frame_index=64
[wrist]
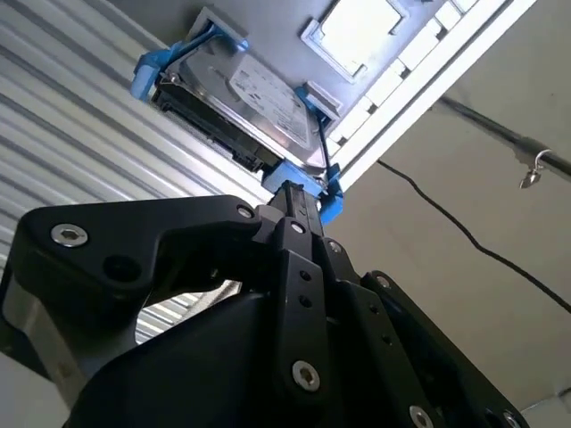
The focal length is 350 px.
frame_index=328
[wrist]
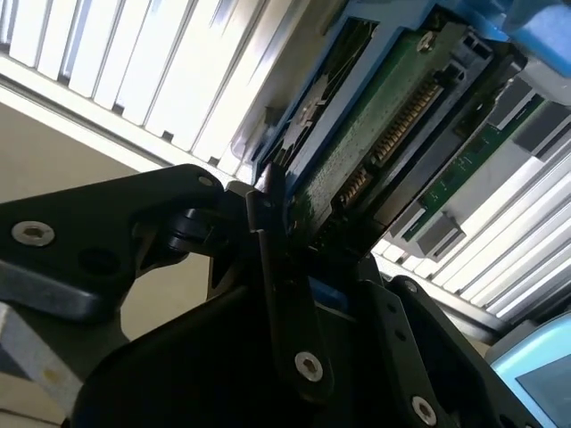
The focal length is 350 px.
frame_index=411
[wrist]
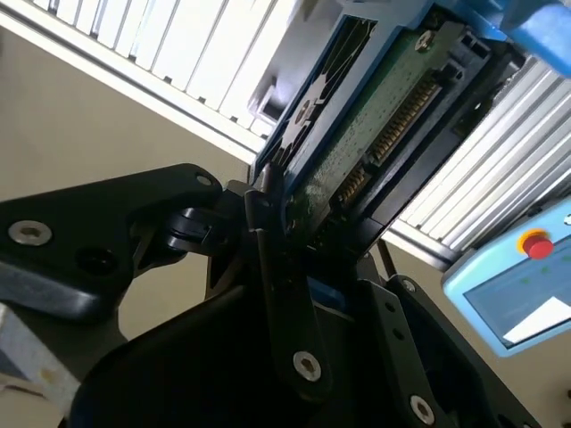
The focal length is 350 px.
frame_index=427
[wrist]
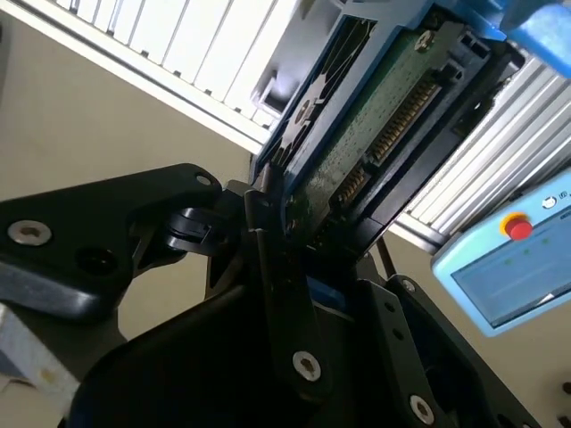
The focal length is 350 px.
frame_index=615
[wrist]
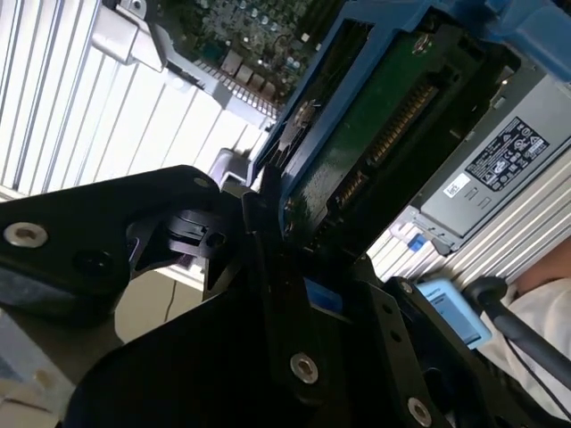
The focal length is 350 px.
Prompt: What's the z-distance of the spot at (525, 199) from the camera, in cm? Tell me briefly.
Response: 36.6 centimetres.

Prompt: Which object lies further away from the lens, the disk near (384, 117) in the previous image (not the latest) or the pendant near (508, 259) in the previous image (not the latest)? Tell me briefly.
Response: The pendant sits farther back.

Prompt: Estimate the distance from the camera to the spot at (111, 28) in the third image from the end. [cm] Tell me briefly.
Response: It's 35.4 centimetres away.

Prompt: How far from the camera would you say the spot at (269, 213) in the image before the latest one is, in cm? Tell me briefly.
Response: Its depth is about 11.6 centimetres.

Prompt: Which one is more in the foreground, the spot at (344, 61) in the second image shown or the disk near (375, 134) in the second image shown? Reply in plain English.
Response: Looks like the disk near (375, 134) in the second image shown.

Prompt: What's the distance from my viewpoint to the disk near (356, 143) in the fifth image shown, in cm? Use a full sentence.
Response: The disk near (356, 143) in the fifth image shown sits about 10.7 centimetres away.

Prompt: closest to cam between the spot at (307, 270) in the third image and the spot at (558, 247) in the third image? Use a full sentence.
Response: Pretty sure it's the spot at (307, 270) in the third image.

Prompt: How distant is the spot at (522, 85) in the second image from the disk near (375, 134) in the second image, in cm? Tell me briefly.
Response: About 18.8 centimetres apart.

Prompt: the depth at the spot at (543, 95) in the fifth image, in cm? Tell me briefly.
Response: About 31.5 centimetres.

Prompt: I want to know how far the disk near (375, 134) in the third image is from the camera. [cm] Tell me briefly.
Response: Approximately 10.3 centimetres.

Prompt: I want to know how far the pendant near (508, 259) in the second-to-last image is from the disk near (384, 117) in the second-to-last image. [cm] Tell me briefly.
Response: Just about 50.6 centimetres.

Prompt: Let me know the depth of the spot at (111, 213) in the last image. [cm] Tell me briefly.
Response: Around 8.1 centimetres.

